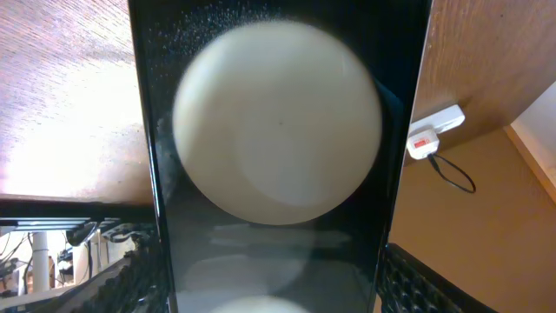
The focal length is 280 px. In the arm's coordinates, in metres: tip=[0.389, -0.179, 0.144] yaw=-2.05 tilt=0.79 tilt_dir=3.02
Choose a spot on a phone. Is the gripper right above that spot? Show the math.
Phone: at (278, 156)
Where the gripper would land: (275, 256)
Gap right in the image ≈ 0.009 m
Gap up in the image ≈ 0.027 m
Image right, in the arm's axes = (cos(yaw), sin(yaw)) = (cos(-2.05), sin(-2.05)) = (-0.461, -0.887)
Image up, in the arm's axes = (-sin(yaw), cos(yaw)) = (0.887, -0.461)
Move = gap right × image right + gap up × image up = 0.009 × (-0.461, -0.887) + 0.027 × (0.887, -0.461) = (0.020, -0.020) m
Target = tip + move = (0.389, -0.179) + (0.020, -0.020) = (0.409, -0.199) m
Length of the move = √(0.020² + (-0.020)²) = 0.028 m
Lined up (within 0.02 m)? 0.028 ≥ 0.02, so no
